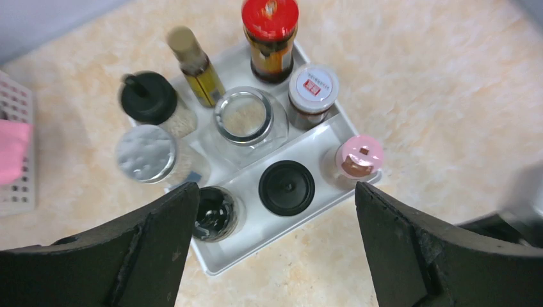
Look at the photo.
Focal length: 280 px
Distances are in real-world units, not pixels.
Between point column 214, row 194 and point column 450, row 174, the distance is 35 cm.
A string stretched from point column 404, row 59 to point column 114, row 268 would measure 49 cm.
The nearer to the camera, of point column 404, row 59 and point column 401, row 232, is point column 401, row 232.
Subtracting the depth of point column 214, row 194 from that of point column 450, row 174 gives 12 cm.
